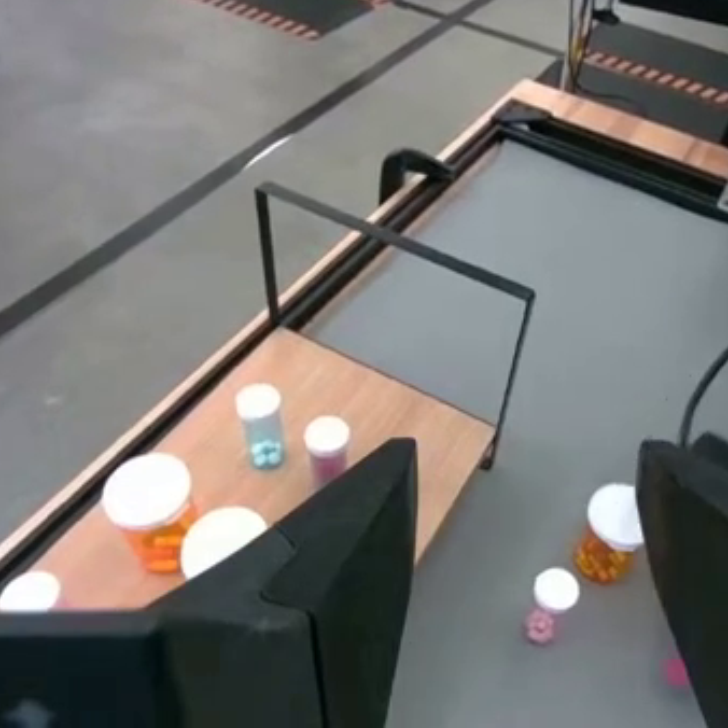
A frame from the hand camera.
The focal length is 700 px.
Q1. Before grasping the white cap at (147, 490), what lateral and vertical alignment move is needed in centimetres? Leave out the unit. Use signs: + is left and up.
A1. 17.9, -14.0

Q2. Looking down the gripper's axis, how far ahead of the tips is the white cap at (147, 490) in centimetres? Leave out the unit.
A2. 22.1

